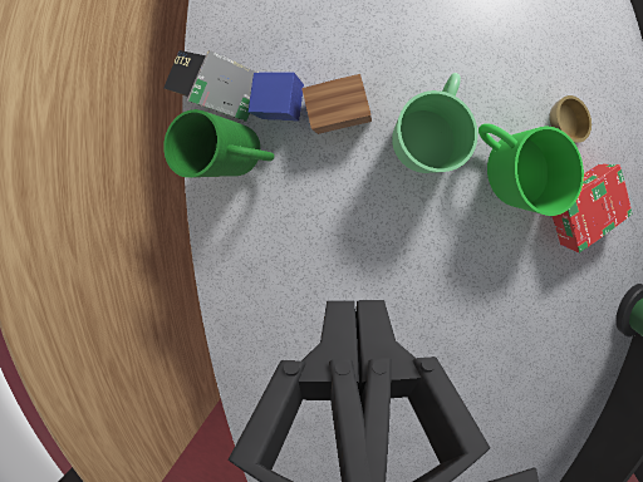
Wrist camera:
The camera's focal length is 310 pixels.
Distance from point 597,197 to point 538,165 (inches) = 4 inches
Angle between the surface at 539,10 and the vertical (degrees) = 90 deg
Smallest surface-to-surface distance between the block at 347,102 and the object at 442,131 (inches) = 1 inch
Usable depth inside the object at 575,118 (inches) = 1 inch
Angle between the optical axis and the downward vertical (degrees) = 15 deg
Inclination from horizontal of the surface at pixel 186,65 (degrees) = 0 deg
